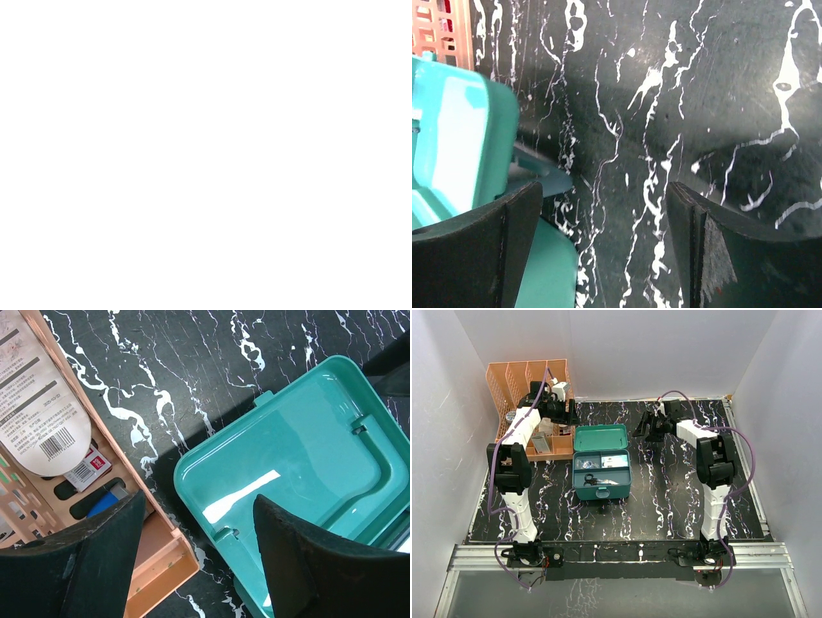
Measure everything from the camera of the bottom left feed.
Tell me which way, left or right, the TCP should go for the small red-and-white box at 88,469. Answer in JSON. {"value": "left"}
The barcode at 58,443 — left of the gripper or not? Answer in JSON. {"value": true}
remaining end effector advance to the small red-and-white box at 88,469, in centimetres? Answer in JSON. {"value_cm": 6.3}
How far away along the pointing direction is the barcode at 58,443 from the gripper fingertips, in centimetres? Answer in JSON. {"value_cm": 6.1}
